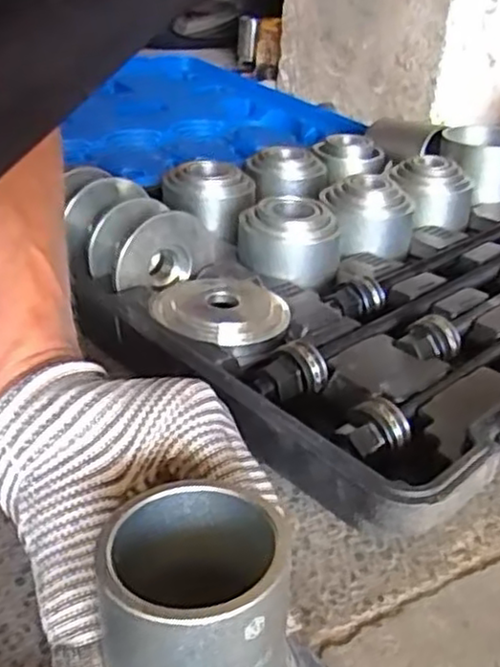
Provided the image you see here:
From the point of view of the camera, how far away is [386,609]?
30.5 centimetres

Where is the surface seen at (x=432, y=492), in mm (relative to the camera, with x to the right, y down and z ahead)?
(78, 68, 298)

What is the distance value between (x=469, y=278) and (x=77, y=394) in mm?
328

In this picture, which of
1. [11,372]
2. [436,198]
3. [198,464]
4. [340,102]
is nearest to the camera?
[198,464]

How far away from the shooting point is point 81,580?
24.6 cm

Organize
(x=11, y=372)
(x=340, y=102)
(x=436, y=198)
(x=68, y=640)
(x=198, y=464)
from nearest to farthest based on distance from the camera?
(x=68, y=640)
(x=198, y=464)
(x=11, y=372)
(x=436, y=198)
(x=340, y=102)

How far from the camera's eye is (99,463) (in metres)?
0.276

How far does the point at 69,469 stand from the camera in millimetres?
273

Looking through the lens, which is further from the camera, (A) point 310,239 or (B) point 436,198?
(B) point 436,198

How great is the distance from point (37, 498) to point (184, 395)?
0.066 m

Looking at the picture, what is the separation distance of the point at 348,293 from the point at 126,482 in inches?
9.88

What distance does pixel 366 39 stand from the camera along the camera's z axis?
0.999 metres

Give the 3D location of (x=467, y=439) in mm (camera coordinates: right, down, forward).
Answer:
(104, 51, 331)

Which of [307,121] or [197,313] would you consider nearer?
[197,313]

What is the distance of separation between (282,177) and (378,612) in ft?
1.367

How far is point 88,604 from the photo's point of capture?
241mm

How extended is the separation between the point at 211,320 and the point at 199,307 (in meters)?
0.011

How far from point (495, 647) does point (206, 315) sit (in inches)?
9.71

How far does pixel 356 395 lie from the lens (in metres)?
0.389

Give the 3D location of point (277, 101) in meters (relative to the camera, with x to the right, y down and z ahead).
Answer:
(0.039, -0.312, 0.952)

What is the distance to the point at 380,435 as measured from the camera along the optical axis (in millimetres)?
347

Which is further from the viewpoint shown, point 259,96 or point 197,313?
point 259,96

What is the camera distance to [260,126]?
916mm
